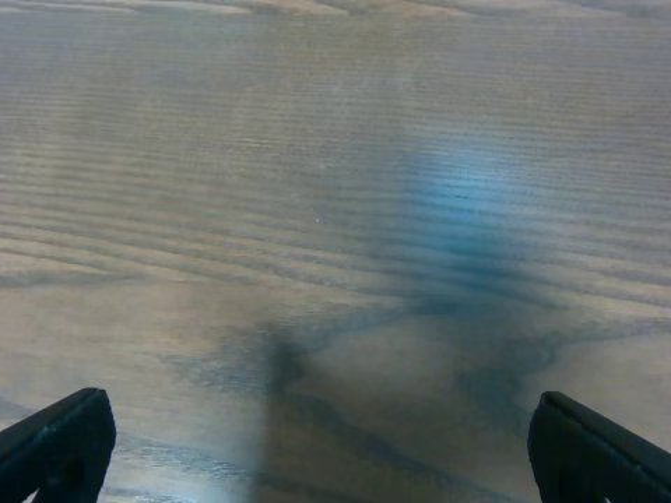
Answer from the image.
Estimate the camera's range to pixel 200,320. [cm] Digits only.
19.4
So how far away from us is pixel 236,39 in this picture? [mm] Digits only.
269
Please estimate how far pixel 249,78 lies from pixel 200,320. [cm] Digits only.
14.1
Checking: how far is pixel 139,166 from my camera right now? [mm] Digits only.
231
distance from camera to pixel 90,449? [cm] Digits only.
8.6
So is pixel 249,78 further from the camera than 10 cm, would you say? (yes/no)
yes
